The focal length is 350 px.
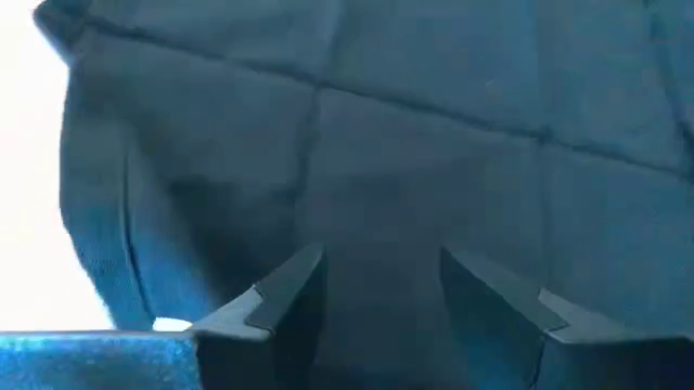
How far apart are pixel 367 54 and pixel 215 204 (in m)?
0.11

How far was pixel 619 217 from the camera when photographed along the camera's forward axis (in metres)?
0.19

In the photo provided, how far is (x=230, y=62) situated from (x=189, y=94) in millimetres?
25

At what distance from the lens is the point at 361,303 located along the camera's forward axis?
145 millimetres

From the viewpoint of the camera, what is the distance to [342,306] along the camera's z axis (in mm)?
143

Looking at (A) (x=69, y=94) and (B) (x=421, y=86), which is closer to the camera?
(A) (x=69, y=94)

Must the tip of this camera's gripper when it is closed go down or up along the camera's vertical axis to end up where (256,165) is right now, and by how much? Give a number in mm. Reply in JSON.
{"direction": "up", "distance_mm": 33}

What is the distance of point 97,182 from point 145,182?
0.02 metres

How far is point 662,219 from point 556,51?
0.12 meters

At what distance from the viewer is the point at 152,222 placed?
0.13 m

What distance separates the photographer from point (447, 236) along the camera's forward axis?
16.5cm

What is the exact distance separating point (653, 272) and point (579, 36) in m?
0.16

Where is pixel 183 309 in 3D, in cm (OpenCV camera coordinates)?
(-6.0, 4.0, 12.5)

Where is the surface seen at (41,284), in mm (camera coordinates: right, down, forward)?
(-105, 29, 119)

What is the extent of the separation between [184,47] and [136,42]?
0.067 ft

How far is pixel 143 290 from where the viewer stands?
12.5 centimetres

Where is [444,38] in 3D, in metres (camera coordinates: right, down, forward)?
(0.054, -0.093, 0.202)

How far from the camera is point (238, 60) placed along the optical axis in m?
0.17

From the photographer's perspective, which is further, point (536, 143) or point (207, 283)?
point (536, 143)

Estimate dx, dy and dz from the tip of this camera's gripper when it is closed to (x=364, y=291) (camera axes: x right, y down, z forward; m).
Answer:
(-0.004, 0.020, 0.038)

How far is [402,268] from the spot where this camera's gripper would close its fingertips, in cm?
4.8

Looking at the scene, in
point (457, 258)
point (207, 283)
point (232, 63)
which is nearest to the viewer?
point (457, 258)

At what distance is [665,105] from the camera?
0.757 feet

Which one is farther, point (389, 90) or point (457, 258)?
point (389, 90)

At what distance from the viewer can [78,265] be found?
0.12m

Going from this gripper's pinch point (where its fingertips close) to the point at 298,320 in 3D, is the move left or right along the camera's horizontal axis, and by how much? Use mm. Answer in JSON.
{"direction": "left", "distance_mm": 21}

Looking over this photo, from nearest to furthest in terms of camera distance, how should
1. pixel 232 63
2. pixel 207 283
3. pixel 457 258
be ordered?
pixel 457 258 → pixel 207 283 → pixel 232 63
